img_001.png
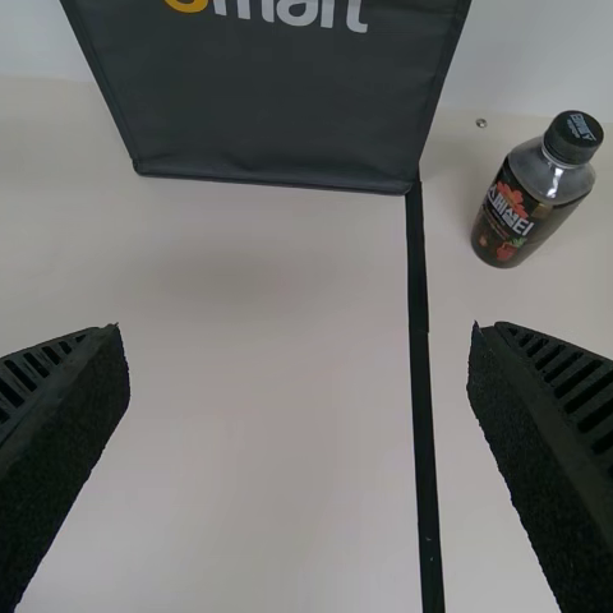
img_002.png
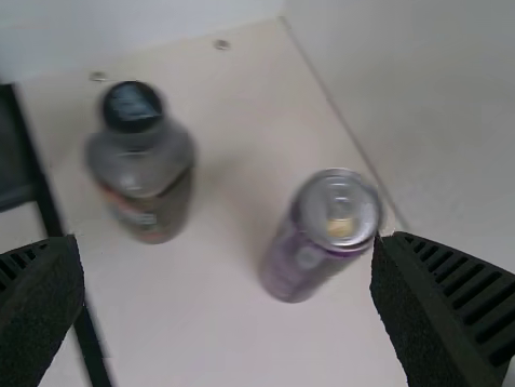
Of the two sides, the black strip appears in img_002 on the left.
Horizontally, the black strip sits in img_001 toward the right.
